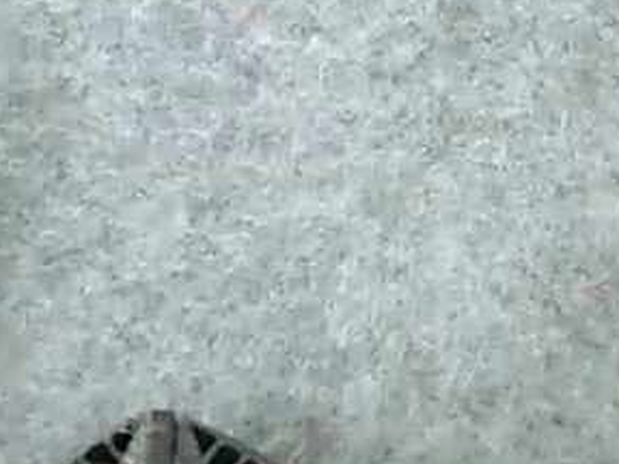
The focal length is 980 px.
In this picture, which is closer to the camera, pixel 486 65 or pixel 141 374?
pixel 141 374

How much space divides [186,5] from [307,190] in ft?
0.128

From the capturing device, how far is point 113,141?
0.158 meters

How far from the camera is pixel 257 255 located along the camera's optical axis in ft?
0.507

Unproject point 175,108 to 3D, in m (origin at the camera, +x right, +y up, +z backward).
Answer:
(-0.022, 0.020, -0.161)

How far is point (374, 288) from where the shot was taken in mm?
156

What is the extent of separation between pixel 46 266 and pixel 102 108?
1.11 inches

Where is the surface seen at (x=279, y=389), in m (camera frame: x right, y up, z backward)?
(-0.005, -0.024, -0.148)

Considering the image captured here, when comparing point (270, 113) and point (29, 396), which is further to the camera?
point (270, 113)

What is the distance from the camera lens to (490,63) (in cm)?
17.2

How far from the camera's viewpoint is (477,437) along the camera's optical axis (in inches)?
5.90

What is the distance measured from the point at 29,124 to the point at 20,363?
40 millimetres

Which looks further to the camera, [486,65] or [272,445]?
[486,65]

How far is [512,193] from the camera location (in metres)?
0.164

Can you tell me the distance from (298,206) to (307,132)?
0.043 feet

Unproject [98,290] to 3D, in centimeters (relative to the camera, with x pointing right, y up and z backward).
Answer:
(-3.3, -0.9, -14.9)

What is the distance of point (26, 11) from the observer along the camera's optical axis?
0.535ft

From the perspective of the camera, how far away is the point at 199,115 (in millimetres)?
161

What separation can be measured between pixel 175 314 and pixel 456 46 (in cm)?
6.7

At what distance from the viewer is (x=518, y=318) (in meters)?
0.157
